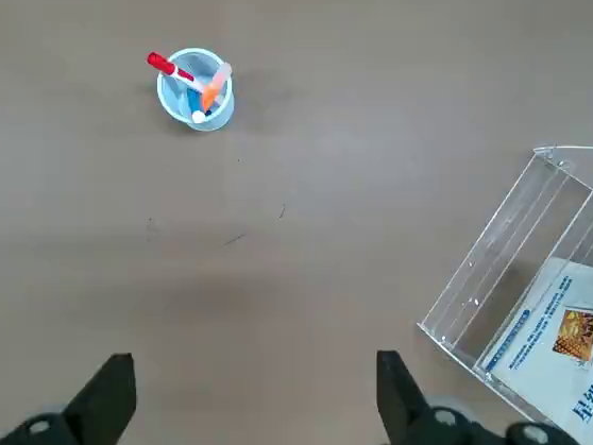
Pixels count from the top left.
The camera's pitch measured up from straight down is 5°.
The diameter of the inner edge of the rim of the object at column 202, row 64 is 83 mm.
